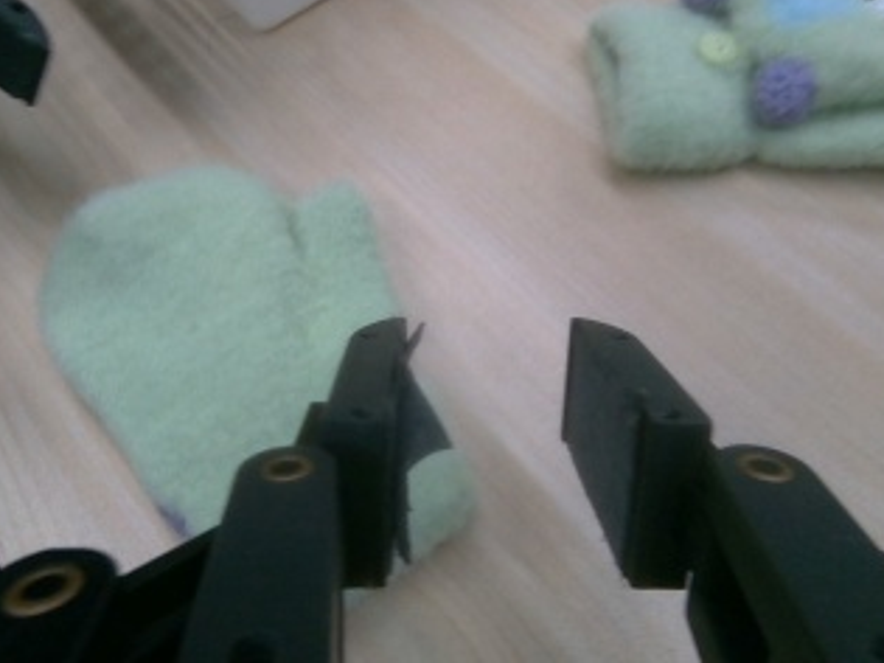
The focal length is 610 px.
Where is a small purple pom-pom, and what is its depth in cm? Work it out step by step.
Pixel: (784, 77)
Opposite edges: (784, 60), (784, 125)
Size in pixels = 125 - 60 = 65 px
Real size ~ 1.7 cm
Depth = focal length * real size / size in pixels = 610 * 1.7 / 65 = 16.0 cm
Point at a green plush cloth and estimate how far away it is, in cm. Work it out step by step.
Pixel: (214, 285)
Opposite edges: (101, 416), (300, 203)
Size in pixels = sqrt((300 - 101)**2 + (416 - 203)**2) = 291 px
Real size ~ 6.9 cm
Depth = focal length * real size / size in pixels = 610 * 6.9 / 291 = 14.5 cm
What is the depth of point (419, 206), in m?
0.175
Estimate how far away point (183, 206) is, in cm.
14.4
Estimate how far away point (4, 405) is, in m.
0.161
